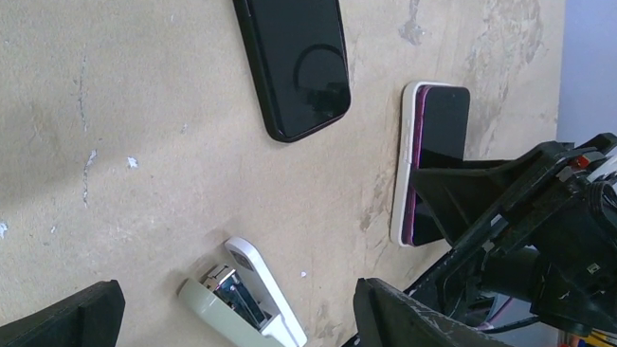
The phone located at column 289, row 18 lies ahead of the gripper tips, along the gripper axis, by 0.181 metres.
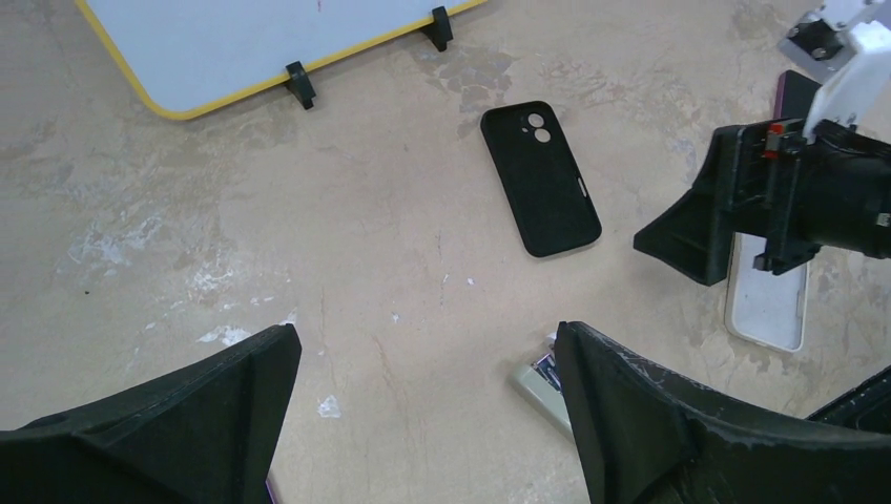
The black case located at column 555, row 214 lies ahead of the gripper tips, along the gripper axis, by 0.229 metres.
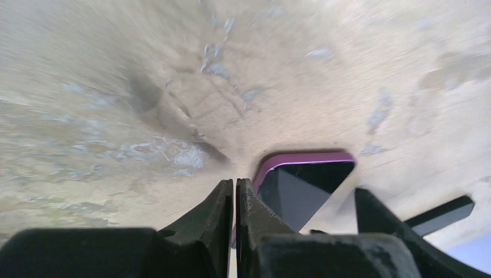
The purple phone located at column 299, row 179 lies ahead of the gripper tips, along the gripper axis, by 0.016 metres.
